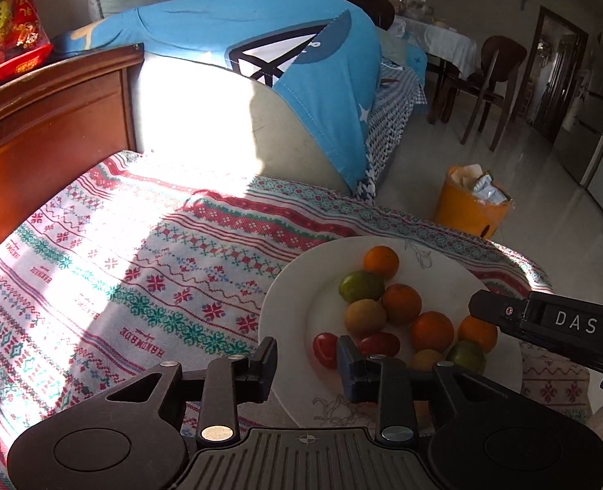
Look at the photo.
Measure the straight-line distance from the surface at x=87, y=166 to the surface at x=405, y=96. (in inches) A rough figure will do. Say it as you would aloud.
forty-four inches
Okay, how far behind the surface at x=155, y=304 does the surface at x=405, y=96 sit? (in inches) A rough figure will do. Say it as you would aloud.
thirty-four inches
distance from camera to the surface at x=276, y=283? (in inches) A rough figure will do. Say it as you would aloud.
nine inches
